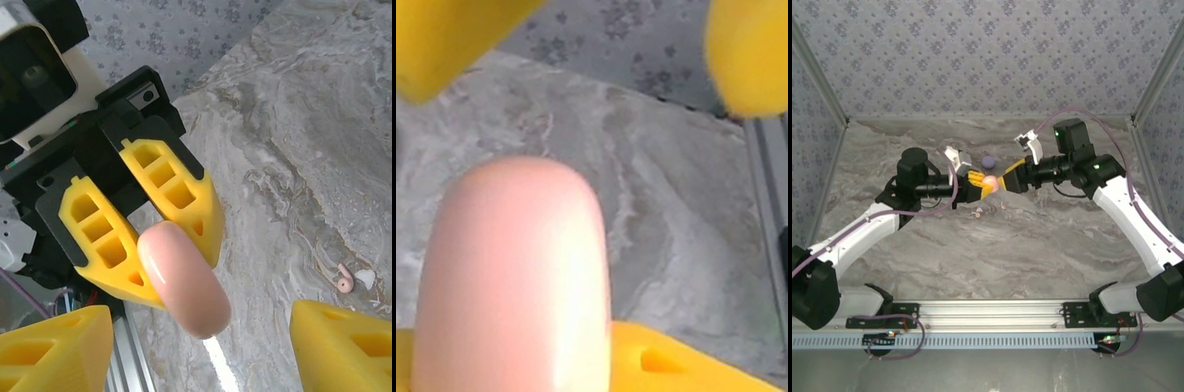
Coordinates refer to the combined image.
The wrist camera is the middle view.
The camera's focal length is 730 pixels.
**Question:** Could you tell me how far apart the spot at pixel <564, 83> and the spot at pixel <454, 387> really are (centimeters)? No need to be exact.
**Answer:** 61

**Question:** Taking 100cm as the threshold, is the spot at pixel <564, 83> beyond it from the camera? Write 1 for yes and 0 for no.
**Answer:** 0

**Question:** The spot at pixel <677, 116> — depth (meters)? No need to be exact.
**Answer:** 0.69

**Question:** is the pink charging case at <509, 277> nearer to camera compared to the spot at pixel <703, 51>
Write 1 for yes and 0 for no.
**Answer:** 1

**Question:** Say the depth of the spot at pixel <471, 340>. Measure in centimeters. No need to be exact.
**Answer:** 7

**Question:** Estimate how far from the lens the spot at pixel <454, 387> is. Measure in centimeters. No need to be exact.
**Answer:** 7

